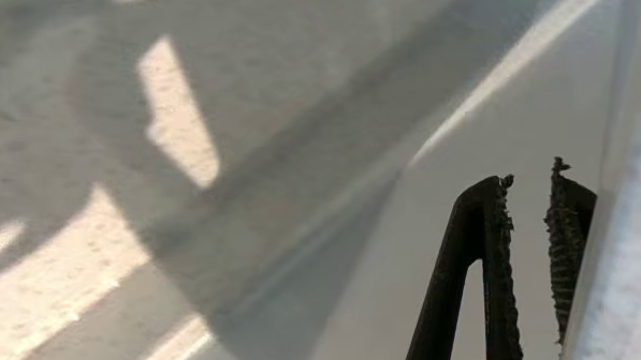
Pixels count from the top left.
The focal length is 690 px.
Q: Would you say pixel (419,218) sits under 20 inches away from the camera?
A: yes
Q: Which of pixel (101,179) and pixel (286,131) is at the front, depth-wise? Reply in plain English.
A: Pixel (101,179) is the nearer one.
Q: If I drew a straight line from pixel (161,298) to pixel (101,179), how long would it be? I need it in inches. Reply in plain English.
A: Somewhere around 3.0 inches.
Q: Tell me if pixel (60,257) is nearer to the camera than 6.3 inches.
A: no
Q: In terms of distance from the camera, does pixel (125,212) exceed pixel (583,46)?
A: no
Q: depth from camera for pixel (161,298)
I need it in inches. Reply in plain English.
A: Pixel (161,298) sits about 13.6 inches away.
